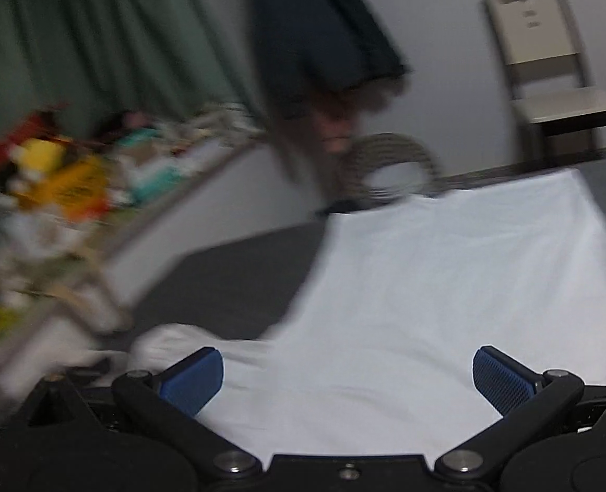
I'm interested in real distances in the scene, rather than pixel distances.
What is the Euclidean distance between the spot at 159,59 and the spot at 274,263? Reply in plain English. The spot at 159,59 and the spot at 274,263 are 1169 mm apart.
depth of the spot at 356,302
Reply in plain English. The camera is separated from the spot at 356,302 by 501 mm.
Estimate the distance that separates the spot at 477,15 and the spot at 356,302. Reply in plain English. The estimated distance from the spot at 356,302 to the spot at 477,15 is 1523 mm.
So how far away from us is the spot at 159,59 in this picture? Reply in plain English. In camera coordinates, the spot at 159,59 has a depth of 1389 mm.
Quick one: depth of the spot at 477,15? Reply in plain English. The depth of the spot at 477,15 is 1349 mm.
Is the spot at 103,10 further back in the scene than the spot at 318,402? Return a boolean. true
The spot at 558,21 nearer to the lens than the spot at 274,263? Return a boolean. false
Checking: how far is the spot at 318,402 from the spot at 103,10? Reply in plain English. The distance from the spot at 318,402 to the spot at 103,10 is 1743 mm.
